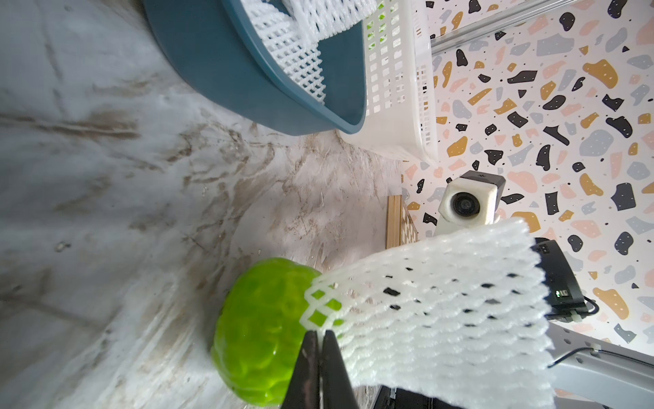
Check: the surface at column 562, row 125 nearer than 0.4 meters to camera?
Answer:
No
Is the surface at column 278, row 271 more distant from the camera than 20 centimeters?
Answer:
No
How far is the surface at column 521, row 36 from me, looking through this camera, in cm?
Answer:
58 centimeters
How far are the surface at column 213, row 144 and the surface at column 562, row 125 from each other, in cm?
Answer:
79 centimeters
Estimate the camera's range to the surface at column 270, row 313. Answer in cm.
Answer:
11 centimeters
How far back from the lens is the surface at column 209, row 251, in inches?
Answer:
5 inches
